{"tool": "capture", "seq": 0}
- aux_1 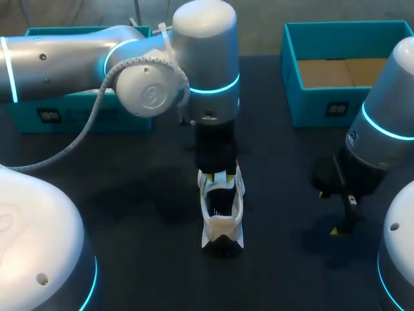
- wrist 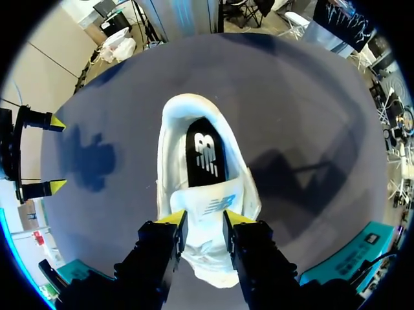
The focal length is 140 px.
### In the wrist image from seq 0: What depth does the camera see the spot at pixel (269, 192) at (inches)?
about 8.1 inches

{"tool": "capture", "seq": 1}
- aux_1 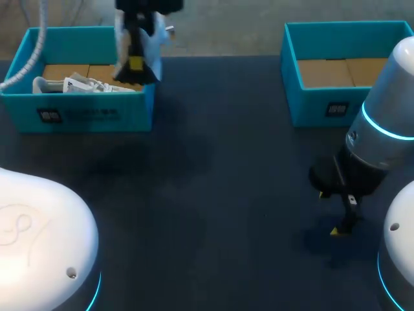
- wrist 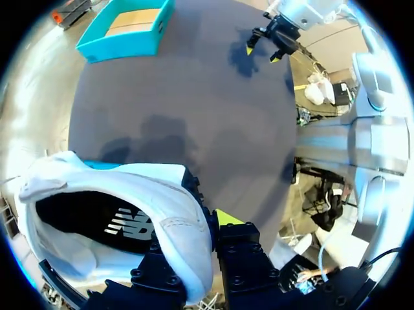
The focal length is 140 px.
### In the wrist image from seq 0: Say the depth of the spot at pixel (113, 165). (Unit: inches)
about 9.4 inches

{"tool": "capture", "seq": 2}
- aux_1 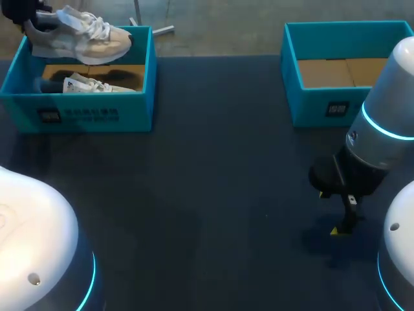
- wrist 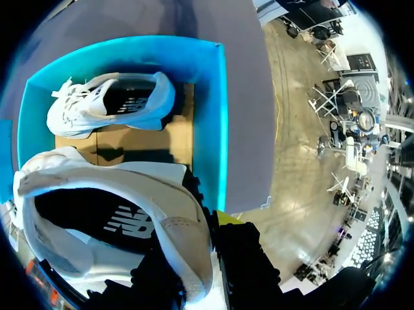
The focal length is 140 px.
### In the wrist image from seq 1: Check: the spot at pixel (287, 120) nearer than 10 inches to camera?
no

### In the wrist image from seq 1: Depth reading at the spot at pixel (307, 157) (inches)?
about 30.8 inches

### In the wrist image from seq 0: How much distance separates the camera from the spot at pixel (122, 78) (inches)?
about 10.2 inches

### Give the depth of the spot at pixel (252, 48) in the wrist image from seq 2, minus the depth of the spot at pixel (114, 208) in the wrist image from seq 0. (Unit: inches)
2.7 inches

